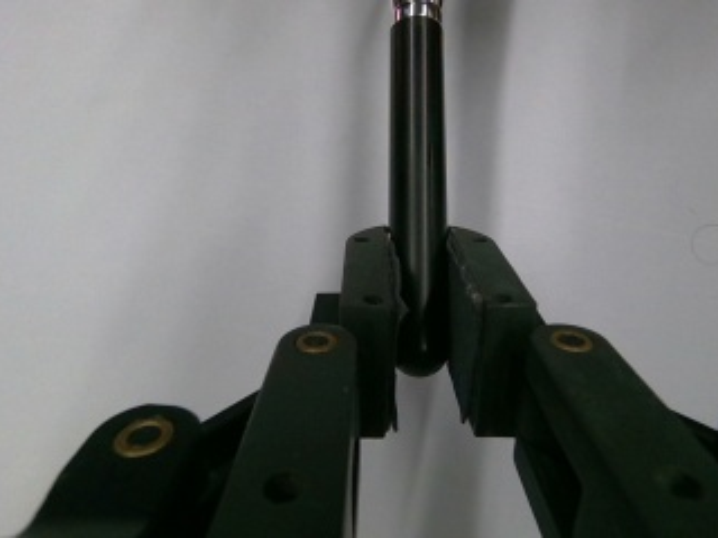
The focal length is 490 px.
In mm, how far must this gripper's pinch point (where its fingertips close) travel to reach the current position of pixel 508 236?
38

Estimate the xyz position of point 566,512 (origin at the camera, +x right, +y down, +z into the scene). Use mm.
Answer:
(27, 32, 62)

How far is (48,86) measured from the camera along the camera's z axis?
0.16m

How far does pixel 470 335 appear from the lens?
0.08 metres

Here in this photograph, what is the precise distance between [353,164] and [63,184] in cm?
8.6

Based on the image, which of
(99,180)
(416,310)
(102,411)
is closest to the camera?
(416,310)

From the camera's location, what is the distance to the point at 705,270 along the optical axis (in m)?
0.13

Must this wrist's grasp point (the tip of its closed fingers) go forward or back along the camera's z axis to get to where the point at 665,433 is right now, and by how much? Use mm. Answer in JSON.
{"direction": "back", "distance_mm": 58}

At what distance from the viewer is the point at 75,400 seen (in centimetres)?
12.4

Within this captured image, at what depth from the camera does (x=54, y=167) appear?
0.497ft

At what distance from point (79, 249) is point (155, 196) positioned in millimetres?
25

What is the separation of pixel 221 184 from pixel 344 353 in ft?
0.30

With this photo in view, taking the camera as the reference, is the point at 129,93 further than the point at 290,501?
Yes

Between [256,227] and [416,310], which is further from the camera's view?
[256,227]

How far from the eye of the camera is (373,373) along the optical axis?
0.259 feet

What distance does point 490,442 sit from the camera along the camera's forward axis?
0.380 feet

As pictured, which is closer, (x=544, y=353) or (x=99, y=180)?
(x=544, y=353)

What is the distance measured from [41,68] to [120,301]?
0.303 ft

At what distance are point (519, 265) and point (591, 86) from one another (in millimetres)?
71

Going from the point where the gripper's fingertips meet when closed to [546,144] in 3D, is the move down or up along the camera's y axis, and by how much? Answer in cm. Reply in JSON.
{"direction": "up", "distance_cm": 4.0}

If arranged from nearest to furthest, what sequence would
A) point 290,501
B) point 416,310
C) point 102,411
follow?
point 290,501 < point 416,310 < point 102,411

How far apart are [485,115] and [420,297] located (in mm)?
84

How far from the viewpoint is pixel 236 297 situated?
13.3 cm

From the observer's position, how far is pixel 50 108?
0.16 m

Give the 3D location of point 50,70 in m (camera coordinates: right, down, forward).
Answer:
(-0.102, -0.066, 0.166)

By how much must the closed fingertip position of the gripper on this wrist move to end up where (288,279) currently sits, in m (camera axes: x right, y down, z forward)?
(-0.035, 0.001, 0.023)

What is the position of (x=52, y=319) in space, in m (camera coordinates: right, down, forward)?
(-0.081, 0.013, 0.133)
